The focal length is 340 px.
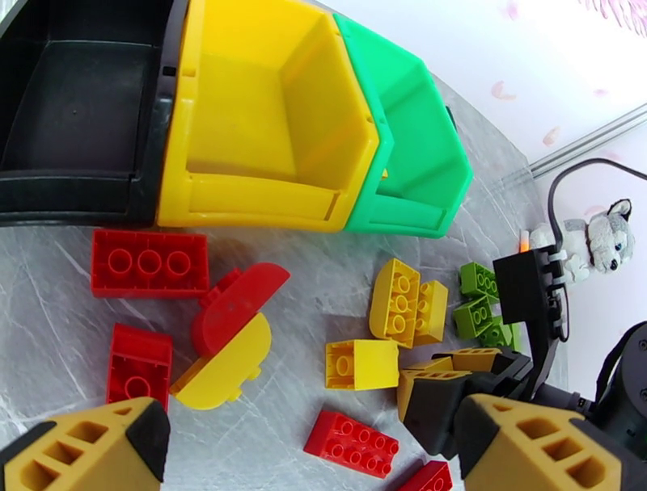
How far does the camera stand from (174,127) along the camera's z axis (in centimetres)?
13.5

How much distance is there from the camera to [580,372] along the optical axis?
0.501 metres

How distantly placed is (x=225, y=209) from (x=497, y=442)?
0.526ft

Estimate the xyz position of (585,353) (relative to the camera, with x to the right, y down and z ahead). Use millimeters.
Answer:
(572, 210, 506)

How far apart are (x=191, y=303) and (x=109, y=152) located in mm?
109

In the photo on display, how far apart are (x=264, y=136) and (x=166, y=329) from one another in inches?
6.16

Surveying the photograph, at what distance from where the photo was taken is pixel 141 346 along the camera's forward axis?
144mm

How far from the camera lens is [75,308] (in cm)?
14.5

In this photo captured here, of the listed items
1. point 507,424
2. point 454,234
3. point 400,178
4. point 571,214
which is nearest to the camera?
point 507,424

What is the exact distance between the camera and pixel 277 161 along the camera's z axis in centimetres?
24.6

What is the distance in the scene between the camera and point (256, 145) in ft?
0.787

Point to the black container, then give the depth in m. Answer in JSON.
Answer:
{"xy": [73, 122], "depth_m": 0.163}

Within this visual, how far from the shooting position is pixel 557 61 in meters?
0.412

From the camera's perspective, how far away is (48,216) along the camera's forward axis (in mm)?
124

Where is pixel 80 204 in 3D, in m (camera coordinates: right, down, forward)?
(-0.113, -0.024, 0.132)

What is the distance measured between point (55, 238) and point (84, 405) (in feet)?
0.305

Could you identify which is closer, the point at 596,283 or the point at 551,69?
the point at 551,69

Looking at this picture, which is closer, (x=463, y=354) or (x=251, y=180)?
(x=251, y=180)
